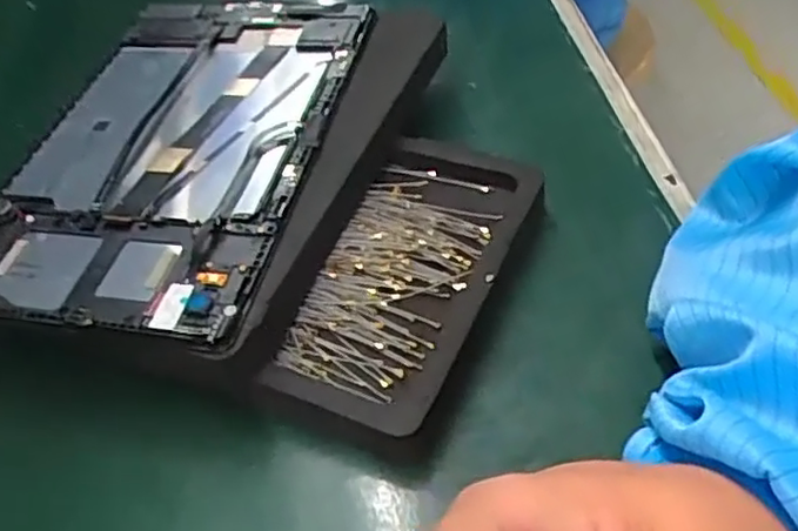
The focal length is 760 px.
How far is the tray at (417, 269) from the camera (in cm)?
33.2
